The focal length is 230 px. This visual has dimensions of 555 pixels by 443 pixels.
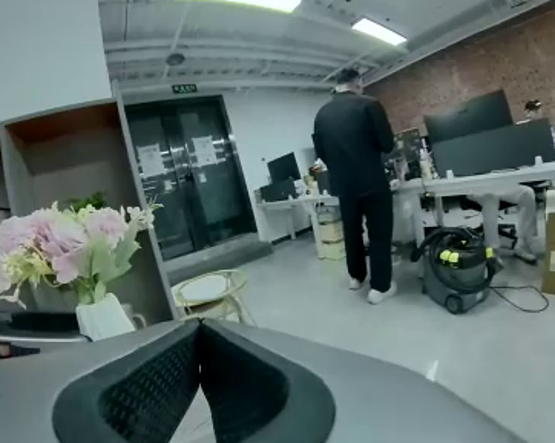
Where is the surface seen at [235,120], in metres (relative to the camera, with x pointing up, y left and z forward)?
(1.631, 0.614, 3.496)

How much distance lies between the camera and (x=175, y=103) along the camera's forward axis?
2964mm

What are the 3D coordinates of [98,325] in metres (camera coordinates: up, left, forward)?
(-0.117, 0.180, 0.184)

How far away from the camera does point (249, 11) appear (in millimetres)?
1983

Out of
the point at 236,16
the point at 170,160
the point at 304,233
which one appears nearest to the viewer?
the point at 236,16

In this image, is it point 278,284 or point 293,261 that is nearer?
point 278,284

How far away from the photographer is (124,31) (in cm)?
152.4

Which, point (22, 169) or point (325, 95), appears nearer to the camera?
point (22, 169)

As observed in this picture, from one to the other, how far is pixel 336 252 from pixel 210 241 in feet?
5.706

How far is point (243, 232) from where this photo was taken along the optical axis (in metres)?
3.608

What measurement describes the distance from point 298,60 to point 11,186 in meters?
3.851

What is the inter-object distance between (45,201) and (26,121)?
196 millimetres

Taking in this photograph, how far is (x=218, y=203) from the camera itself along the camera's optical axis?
132.86 inches

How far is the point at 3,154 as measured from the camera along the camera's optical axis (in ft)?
0.731

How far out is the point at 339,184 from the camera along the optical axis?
166.6 centimetres

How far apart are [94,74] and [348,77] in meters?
1.615

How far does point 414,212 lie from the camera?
205.9 cm

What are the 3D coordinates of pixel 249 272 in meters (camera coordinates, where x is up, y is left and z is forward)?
(-0.647, 0.343, 2.928)

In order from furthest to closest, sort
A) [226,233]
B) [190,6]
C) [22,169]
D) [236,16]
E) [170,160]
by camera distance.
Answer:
[226,233], [170,160], [236,16], [190,6], [22,169]

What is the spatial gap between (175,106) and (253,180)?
167.3cm

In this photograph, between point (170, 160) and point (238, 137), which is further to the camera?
point (238, 137)

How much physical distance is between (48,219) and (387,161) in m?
2.258

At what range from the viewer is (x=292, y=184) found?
9.955 feet
